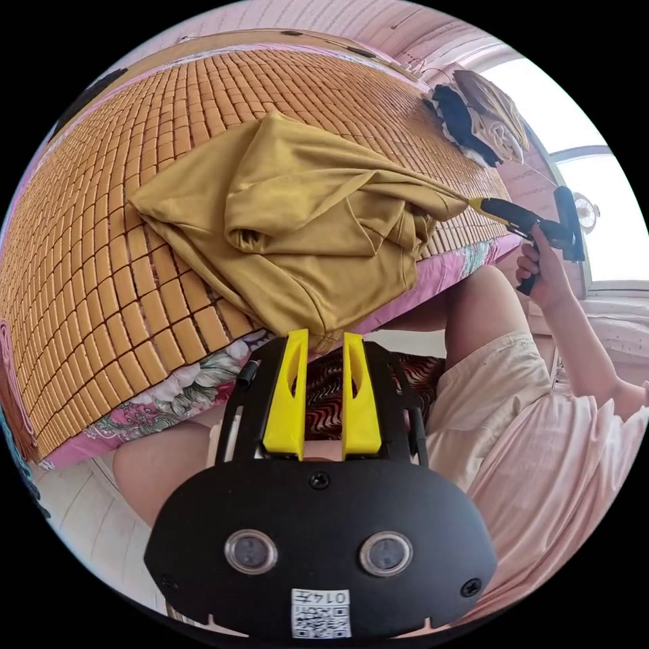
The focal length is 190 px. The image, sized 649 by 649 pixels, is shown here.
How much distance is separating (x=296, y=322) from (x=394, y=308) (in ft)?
0.47

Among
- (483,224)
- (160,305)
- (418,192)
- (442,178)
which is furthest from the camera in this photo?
(483,224)

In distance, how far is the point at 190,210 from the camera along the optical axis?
13.6cm

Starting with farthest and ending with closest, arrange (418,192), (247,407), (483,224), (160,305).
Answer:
1. (483,224)
2. (418,192)
3. (160,305)
4. (247,407)

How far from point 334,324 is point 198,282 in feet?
0.46

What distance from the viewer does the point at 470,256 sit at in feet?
1.03

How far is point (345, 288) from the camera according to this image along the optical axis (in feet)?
0.65

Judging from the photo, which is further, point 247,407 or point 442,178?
point 442,178

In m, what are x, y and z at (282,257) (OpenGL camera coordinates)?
(-0.042, 0.070, -0.170)

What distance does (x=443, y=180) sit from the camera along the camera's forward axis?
0.28m

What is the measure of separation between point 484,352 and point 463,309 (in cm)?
13.4

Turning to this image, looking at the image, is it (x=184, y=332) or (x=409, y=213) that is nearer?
(x=184, y=332)

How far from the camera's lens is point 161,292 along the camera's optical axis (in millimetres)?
132

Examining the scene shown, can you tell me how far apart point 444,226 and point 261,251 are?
30.7 cm

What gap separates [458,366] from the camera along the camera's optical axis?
259mm

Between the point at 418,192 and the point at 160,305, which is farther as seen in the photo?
the point at 418,192

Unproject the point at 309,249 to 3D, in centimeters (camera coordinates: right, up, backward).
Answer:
(-1.6, 7.9, -17.2)

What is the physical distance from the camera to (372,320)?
0.24 m

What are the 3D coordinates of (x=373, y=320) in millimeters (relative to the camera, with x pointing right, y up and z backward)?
(60, 15, -240)

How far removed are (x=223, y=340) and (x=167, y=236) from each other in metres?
0.12

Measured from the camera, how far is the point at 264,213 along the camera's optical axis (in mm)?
126

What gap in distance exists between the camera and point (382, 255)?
21.4 cm

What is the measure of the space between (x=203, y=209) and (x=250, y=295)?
0.344 ft
